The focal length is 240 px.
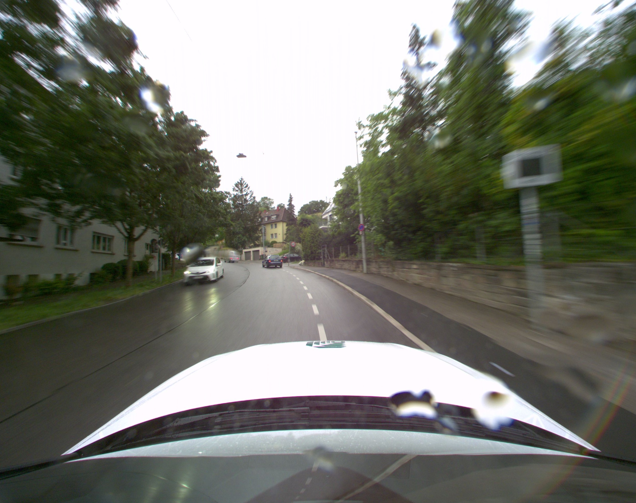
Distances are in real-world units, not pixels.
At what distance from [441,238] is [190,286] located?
42.5ft

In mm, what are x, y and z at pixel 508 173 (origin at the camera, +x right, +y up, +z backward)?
(3425, 1384, -4196)

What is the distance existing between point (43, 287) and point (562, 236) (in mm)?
19165

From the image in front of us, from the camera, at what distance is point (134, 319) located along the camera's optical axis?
6334 mm

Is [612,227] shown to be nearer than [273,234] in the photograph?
Yes

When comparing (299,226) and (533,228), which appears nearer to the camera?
(533,228)

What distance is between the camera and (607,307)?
12.6ft

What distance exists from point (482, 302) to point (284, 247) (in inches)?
1859

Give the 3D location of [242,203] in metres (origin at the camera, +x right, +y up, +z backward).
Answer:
(-19.82, 12.43, -63.30)

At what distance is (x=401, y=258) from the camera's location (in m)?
10.1

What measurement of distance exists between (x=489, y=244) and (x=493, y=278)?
893 millimetres

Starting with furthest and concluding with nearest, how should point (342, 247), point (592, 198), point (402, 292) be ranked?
point (342, 247) > point (402, 292) > point (592, 198)

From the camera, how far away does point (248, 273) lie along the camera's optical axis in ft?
65.3

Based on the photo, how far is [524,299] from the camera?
458cm

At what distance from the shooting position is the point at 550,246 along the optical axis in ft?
14.1

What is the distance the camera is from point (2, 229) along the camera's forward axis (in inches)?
331

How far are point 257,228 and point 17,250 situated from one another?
56326 mm

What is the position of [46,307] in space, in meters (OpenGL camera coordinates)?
(-9.21, -1.88, -8.30)

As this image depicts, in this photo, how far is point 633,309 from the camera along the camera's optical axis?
147 inches

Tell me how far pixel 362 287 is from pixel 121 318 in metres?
7.45

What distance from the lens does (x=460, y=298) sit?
6.31 metres

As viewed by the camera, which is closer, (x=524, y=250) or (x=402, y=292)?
(x=524, y=250)

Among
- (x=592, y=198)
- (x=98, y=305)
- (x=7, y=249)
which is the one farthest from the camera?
(x=7, y=249)
